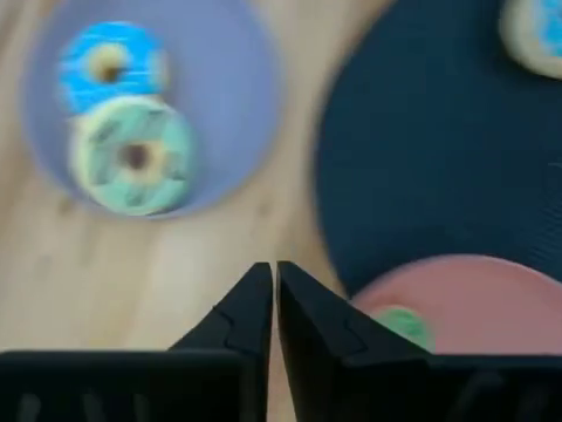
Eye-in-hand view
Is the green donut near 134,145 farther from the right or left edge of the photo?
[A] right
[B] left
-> A
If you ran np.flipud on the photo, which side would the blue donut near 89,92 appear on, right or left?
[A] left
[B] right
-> A
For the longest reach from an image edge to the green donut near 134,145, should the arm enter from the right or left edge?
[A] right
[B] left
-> A
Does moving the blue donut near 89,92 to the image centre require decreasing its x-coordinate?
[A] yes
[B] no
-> B
